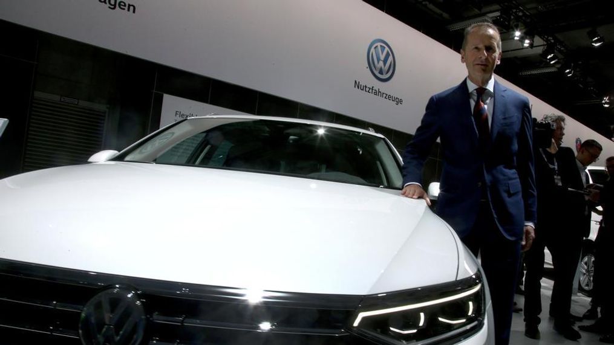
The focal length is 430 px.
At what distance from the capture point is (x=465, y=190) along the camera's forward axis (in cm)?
169

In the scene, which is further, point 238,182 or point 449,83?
point 449,83

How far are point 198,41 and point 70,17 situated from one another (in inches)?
47.6

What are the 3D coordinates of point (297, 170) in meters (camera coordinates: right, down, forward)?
(-0.04, -0.01, 1.82)

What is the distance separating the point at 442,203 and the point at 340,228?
0.91 metres

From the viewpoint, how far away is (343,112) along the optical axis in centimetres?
602

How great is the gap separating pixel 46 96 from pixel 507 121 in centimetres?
471

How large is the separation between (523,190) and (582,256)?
3.99m

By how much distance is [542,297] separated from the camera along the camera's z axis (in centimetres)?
475

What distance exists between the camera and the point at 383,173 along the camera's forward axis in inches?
76.5

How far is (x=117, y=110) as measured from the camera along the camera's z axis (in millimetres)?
5125

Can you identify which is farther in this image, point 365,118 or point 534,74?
point 534,74

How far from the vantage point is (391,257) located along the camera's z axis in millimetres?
896

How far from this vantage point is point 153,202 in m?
1.01

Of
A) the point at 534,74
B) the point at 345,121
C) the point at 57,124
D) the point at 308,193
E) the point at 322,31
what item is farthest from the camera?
the point at 534,74

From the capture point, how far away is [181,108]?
5.05 m

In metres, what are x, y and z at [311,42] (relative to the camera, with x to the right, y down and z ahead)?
(0.06, -1.68, 5.54)

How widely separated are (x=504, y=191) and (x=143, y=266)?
137 cm

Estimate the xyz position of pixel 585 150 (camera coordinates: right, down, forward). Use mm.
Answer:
(2341, -188, 3619)

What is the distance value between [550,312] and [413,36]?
476 cm

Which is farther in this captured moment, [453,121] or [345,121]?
[345,121]

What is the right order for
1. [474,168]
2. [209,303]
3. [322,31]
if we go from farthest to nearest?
1. [322,31]
2. [474,168]
3. [209,303]

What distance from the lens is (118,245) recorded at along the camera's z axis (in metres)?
0.81
